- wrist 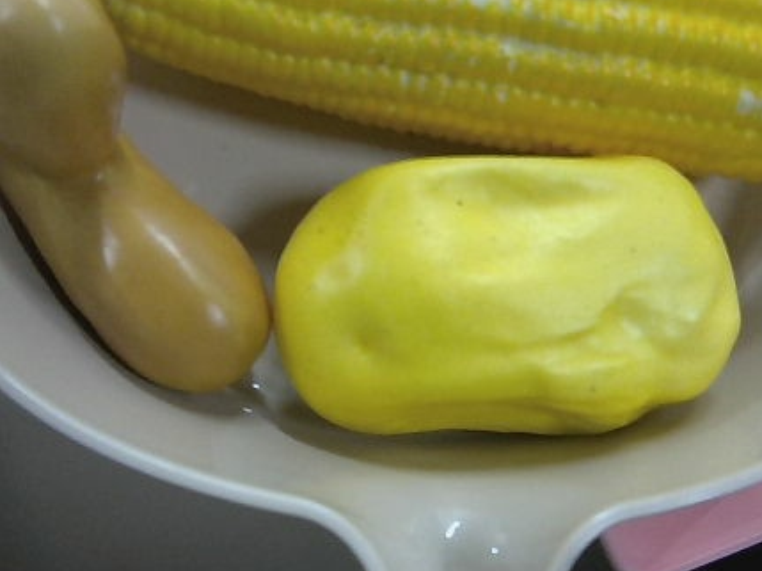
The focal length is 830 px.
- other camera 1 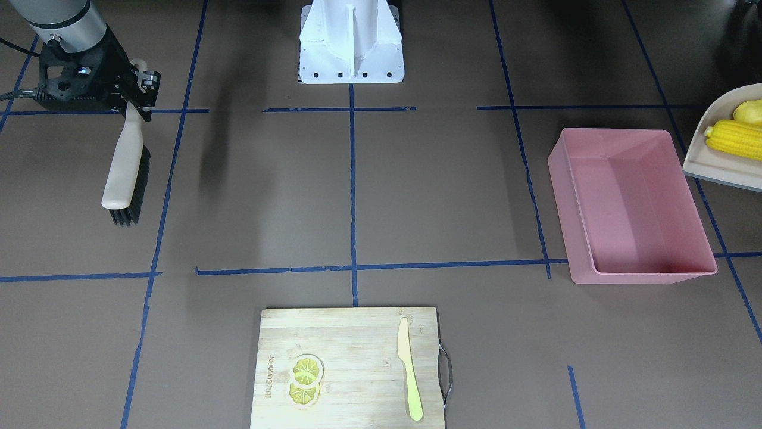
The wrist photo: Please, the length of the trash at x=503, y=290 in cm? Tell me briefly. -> About 9.3 cm, I think.
